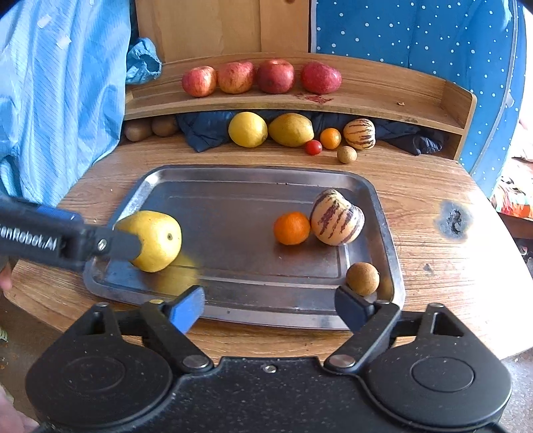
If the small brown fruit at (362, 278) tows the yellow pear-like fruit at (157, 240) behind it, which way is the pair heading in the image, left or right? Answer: right
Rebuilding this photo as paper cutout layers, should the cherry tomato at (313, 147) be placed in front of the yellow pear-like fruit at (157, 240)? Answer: no
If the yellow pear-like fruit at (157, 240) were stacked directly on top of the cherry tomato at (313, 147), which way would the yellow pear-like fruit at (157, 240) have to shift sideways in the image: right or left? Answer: right
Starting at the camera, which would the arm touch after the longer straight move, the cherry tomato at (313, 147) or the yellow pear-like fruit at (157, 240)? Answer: the cherry tomato
